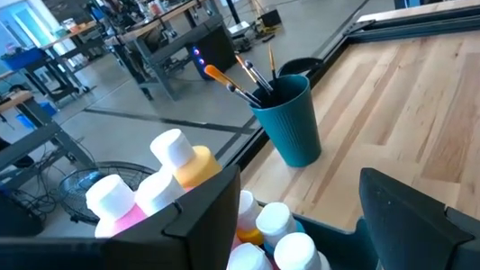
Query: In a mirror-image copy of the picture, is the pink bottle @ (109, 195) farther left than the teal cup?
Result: no
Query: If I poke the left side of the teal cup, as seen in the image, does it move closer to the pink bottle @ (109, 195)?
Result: no
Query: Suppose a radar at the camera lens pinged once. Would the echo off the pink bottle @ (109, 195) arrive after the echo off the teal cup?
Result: no
